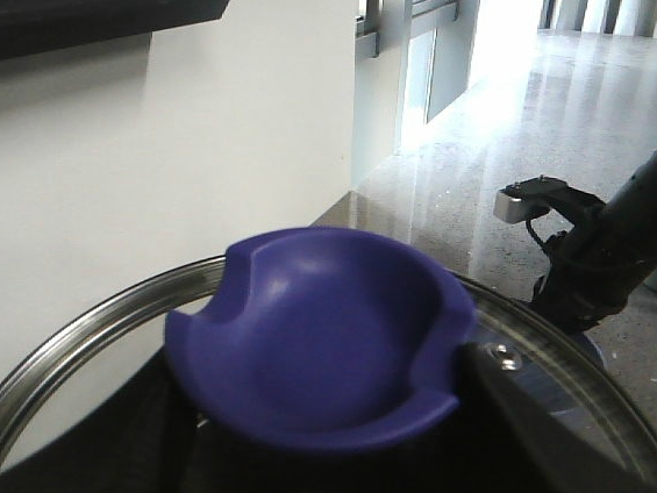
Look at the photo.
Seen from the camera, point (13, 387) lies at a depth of 158mm.
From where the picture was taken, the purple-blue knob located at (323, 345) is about 125mm away.
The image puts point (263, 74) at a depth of 578mm.
